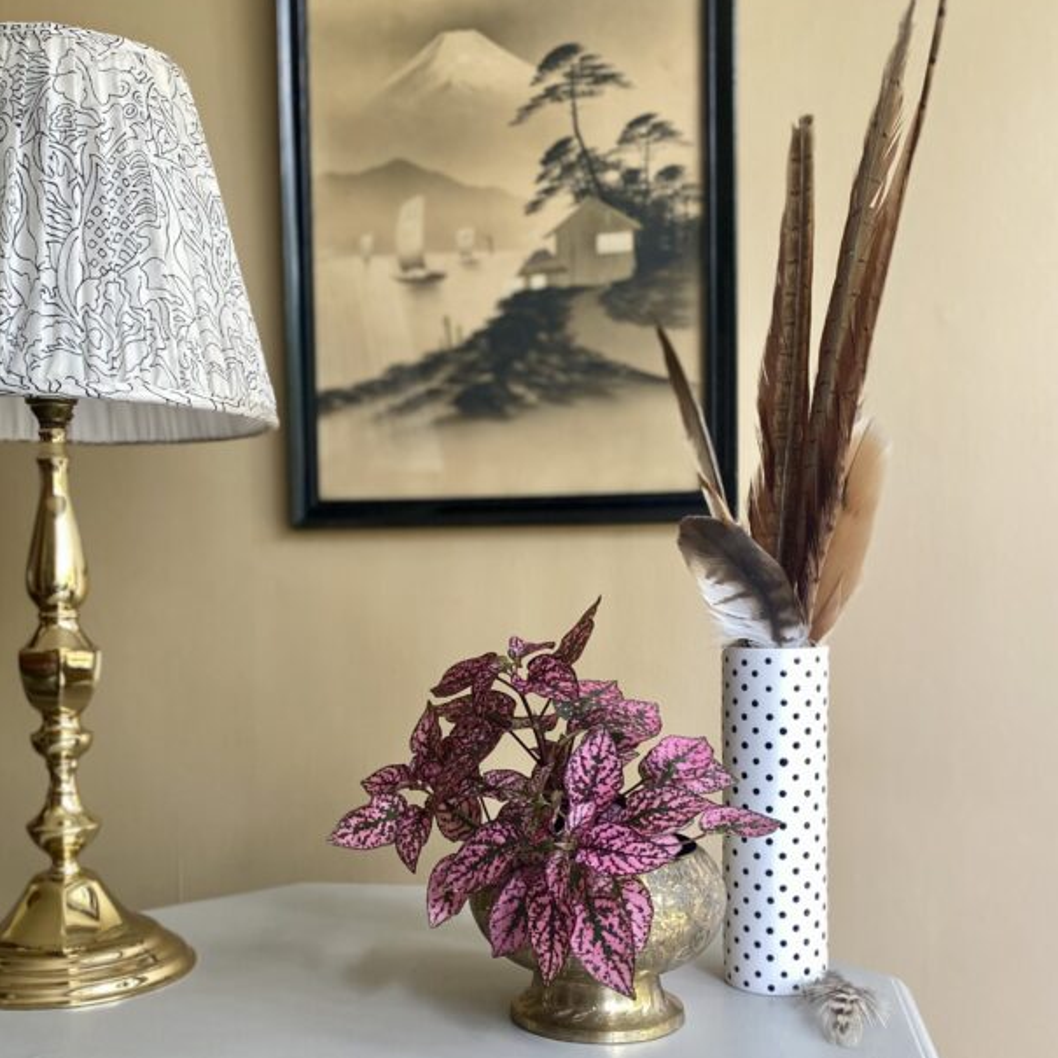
Based on the photo, the length of the polka dot vase seen at [787, 796] is estimated at 17.5 cm.
The width across the long striped feather seen at [787, 369] works out to 2.2 cm.
Edge to edge, the polka dot vase seen at [787, 796] spans 4.8 cm.
Of the pair the picture frame glass and the polka dot vase seen at [787, 796], the one farther out is the picture frame glass.
